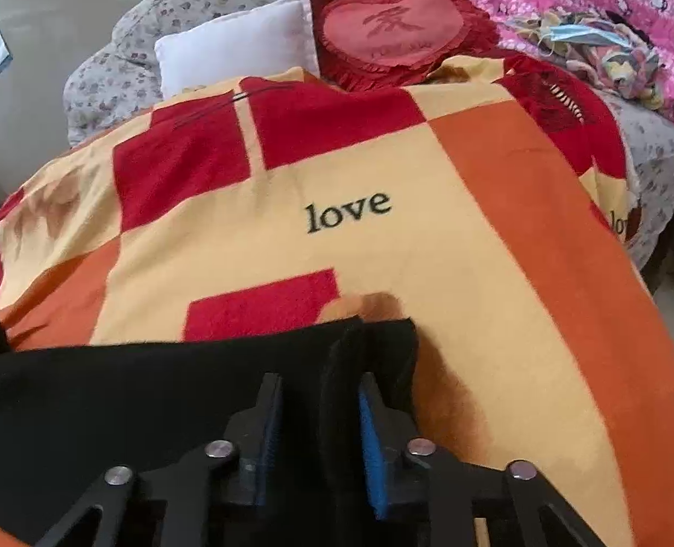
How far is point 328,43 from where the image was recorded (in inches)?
26.22

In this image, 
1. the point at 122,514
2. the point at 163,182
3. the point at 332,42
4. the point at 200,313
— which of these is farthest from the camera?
the point at 332,42

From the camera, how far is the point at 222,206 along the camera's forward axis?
236 mm

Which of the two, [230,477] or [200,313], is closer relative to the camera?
[230,477]

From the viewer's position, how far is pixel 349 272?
182mm

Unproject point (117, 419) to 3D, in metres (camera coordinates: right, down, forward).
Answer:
(-0.093, 0.061, 0.111)

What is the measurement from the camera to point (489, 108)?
0.735ft

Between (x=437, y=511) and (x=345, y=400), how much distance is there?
0.06m

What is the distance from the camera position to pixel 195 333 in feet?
0.56

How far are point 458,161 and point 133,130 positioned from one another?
16.74 inches

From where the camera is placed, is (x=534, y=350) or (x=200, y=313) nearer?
(x=534, y=350)

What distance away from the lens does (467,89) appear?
23.6 cm

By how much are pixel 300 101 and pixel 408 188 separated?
117 mm

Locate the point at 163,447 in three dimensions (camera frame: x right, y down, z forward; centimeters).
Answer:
(-6.8, 6.8, 10.7)

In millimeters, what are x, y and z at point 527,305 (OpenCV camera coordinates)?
(90, 13, 140)

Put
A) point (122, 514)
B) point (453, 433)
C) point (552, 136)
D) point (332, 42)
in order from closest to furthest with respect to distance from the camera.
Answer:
1. point (122, 514)
2. point (453, 433)
3. point (552, 136)
4. point (332, 42)

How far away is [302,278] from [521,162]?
16.5 centimetres

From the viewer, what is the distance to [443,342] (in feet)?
0.47

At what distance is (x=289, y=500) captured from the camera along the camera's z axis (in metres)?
0.09

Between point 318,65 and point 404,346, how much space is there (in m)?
0.76

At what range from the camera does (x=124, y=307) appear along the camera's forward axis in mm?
198

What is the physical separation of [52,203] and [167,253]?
193 mm

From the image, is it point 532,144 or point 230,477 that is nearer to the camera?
point 230,477
